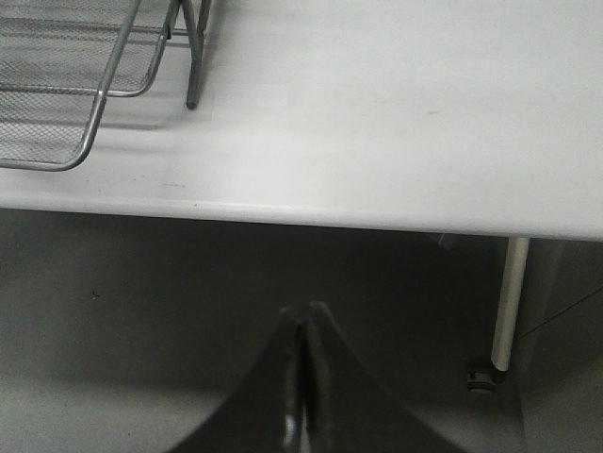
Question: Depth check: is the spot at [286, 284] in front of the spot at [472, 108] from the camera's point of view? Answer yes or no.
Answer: no

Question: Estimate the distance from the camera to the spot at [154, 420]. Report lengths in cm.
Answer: around 103.6 cm

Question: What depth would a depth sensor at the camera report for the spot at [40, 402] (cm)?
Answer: around 106.2 cm

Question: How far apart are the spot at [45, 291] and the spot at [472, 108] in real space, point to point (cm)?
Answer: around 112.0 cm

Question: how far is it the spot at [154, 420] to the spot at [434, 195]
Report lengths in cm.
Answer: around 89.0 cm

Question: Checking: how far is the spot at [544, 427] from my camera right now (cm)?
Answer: around 83.6 cm

